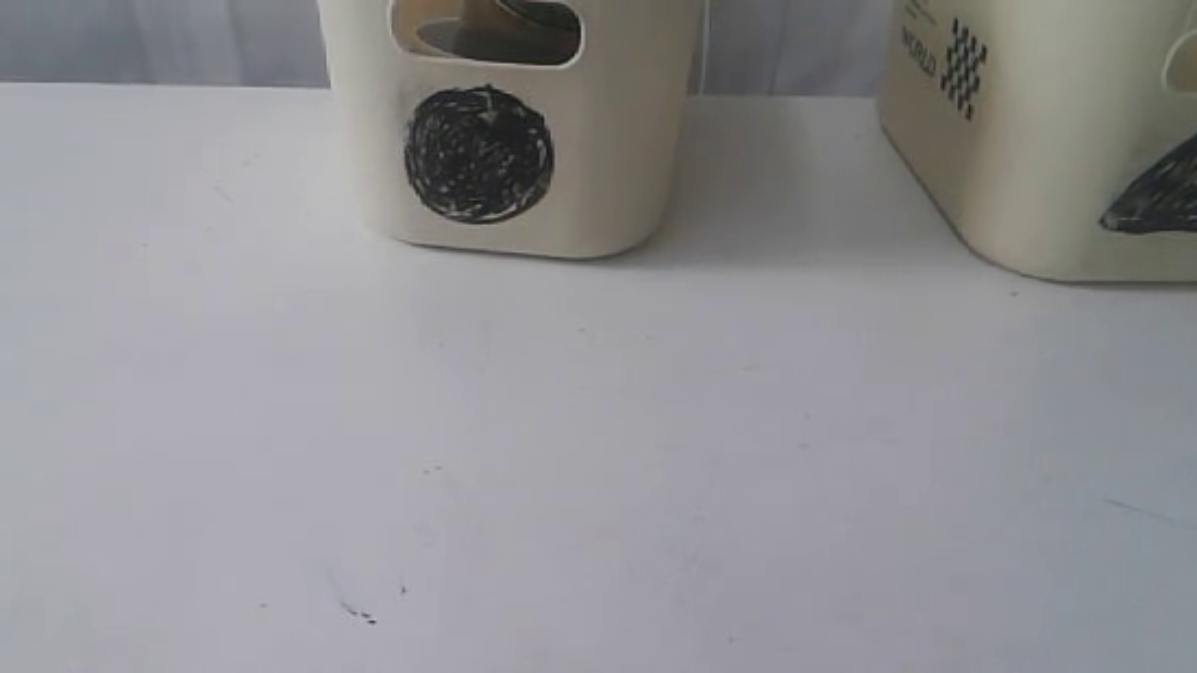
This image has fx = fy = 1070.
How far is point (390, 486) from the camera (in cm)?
37.7
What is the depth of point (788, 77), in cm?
69.6
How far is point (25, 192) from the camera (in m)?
0.56
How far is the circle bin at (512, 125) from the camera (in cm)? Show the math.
Actual size ≈ 14.7 cm
Edge pixels: (347, 129), (677, 129)
Size in the image = 677 - 347 = 330 px
Depth = focal length · actual size / size in the image = 1070 · 14.7 / 330 = 47.7 cm
